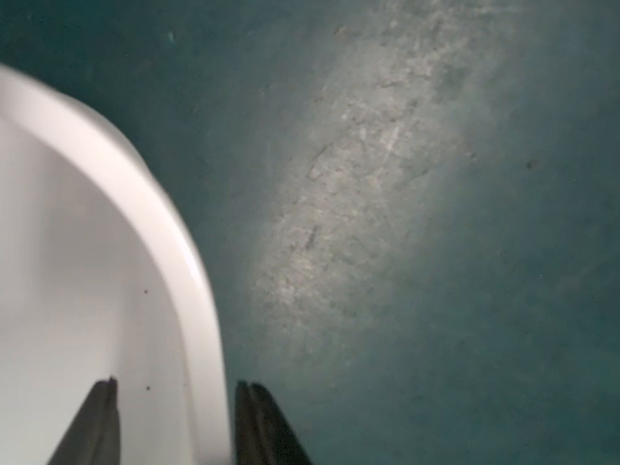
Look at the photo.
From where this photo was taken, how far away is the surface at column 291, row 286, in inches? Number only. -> 5.6
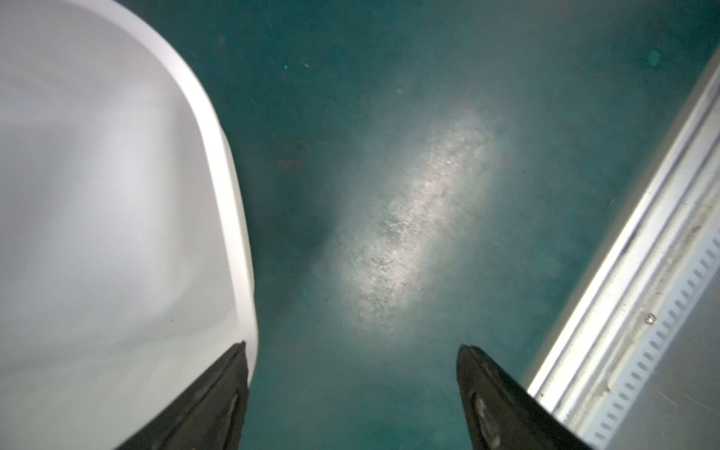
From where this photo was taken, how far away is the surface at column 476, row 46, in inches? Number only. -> 6.6
